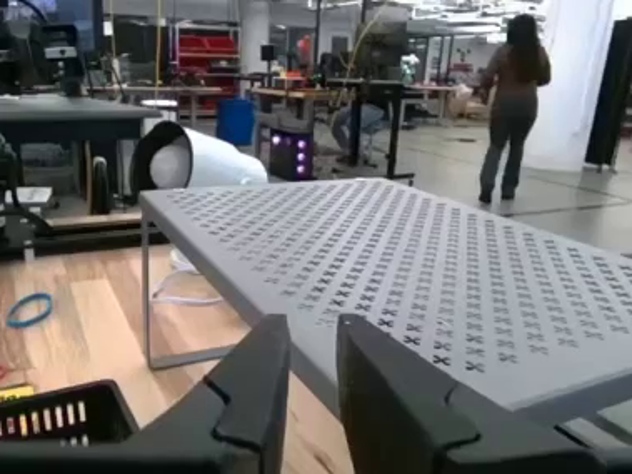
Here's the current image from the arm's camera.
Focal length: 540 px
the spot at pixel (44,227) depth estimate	71.1 cm.
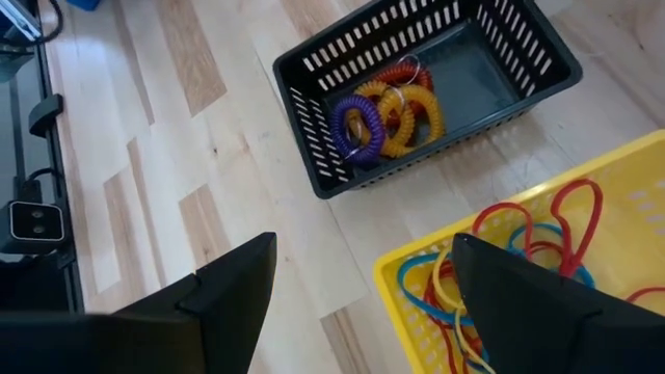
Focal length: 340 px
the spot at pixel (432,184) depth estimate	23.7 cm.
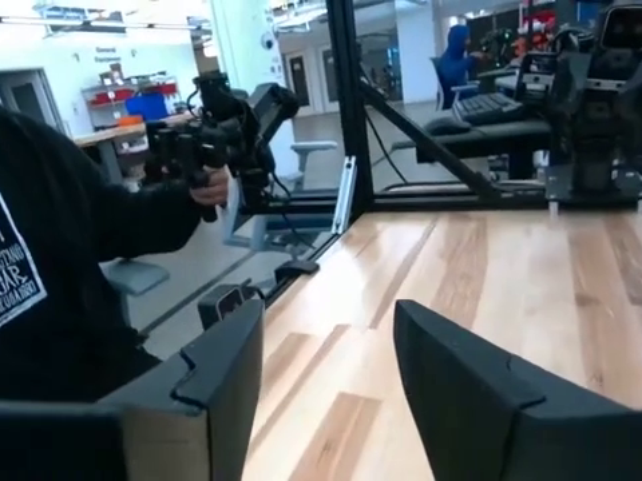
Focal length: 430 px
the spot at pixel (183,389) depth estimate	6.0 cm.
